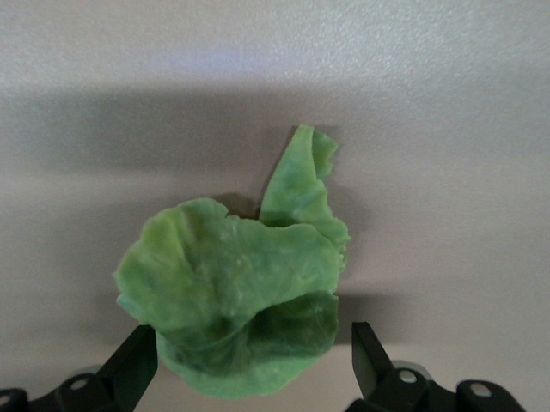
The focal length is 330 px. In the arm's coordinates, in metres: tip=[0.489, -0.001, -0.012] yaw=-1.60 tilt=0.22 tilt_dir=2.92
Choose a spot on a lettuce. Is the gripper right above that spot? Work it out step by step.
Lettuce: at (233, 282)
Going straight down, the gripper lands at: (255, 328)
Error right in the picture ≈ -0.004 m
Error up in the picture ≈ 0.042 m
Picture right, in the arm's axes = (cos(yaw), sin(yaw)) = (cos(-1.60), sin(-1.60)) = (-0.029, -1.000)
Picture up, in the arm's axes = (-sin(yaw), cos(yaw)) = (1.000, -0.029)
Move = error right × picture right + error up × picture up = -0.004 × (-0.029, -1.000) + 0.042 × (1.000, -0.029) = (0.042, 0.003) m
New position = tip + move = (0.489, -0.001) + (0.042, 0.003) = (0.531, 0.002) m
Length of the move = √(0.042² + 0.003²) = 0.042 m
Lined up (within 0.02 m)? 0.042 ≥ 0.02, so no
